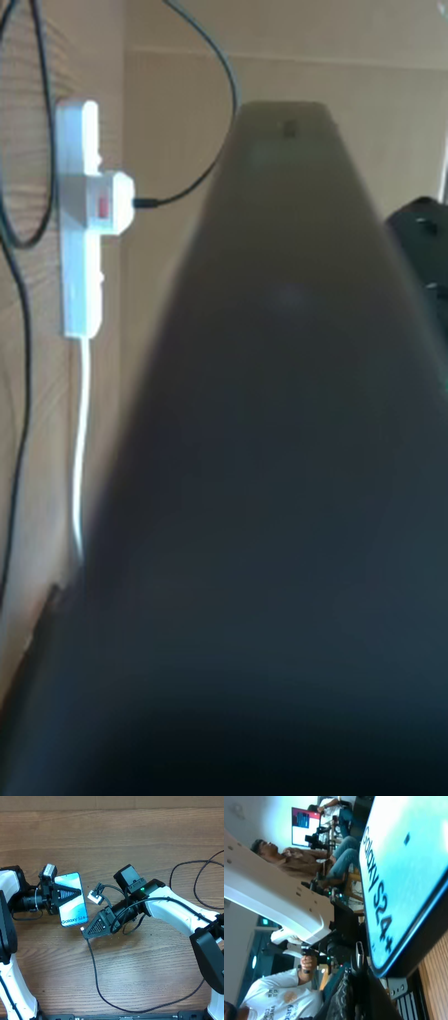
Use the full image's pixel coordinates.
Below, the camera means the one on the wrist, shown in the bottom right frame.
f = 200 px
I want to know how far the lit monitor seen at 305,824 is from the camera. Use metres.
3.275 metres
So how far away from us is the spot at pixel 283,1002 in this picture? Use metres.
1.415 metres
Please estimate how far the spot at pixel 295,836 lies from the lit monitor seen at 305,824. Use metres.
0.263 metres
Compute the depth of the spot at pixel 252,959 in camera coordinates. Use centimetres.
380.6 centimetres
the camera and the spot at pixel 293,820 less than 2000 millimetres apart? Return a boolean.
false
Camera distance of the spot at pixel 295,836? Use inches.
132.2 inches
